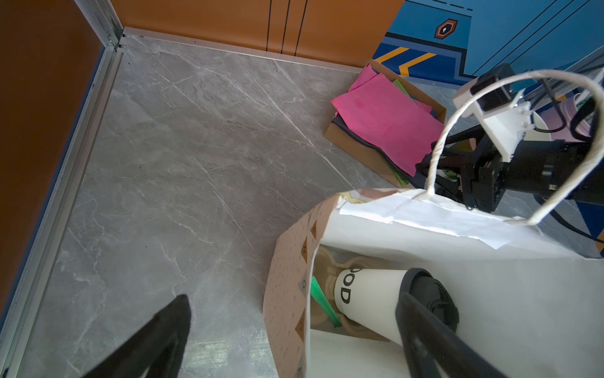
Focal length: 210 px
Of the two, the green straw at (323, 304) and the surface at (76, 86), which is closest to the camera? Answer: That's the green straw at (323, 304).
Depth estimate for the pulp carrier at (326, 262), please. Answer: 34.3 centimeters or so.
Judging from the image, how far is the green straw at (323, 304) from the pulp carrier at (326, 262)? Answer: ~6.0 centimeters
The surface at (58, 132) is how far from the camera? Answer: 36.8 centimeters or so.
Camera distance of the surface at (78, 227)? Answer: 31.7 centimeters or so.
